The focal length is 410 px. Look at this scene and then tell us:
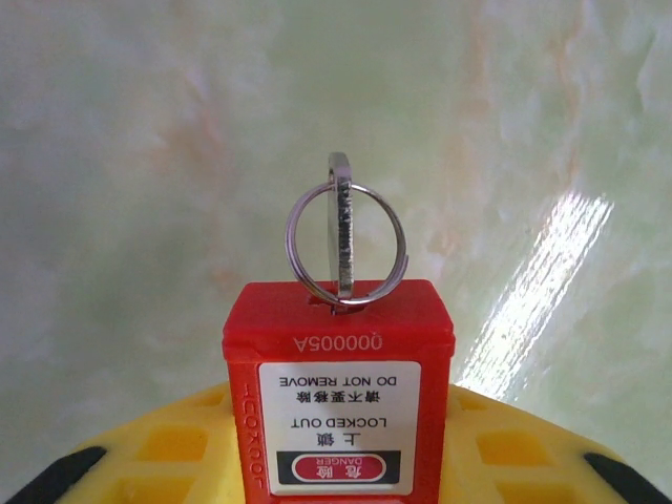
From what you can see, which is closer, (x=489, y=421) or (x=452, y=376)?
(x=489, y=421)

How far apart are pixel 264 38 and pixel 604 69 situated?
0.393 ft

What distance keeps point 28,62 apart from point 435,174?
5.74 inches

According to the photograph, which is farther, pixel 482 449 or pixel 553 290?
pixel 553 290

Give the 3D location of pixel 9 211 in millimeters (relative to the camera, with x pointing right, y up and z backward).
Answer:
(-115, 14, -144)

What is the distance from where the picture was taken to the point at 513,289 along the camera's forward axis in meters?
0.150

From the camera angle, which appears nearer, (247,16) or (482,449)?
(482,449)

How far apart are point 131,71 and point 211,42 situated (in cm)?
2.9

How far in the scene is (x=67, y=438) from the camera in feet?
0.497

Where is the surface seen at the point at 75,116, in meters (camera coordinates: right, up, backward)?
(-0.091, 0.047, -0.142)

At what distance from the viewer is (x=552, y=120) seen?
0.477ft

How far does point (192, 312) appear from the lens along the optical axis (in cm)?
14.9

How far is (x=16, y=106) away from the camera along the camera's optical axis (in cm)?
14.2

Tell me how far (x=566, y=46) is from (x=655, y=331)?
109mm

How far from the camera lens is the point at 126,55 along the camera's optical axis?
14.1cm

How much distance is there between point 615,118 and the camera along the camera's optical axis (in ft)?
0.478

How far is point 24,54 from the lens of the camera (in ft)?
0.460

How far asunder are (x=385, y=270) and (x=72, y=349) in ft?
0.385

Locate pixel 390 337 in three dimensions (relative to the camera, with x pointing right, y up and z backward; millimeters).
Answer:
(9, -14, -66)

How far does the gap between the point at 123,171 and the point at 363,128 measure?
0.086 meters

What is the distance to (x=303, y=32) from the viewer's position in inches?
5.57
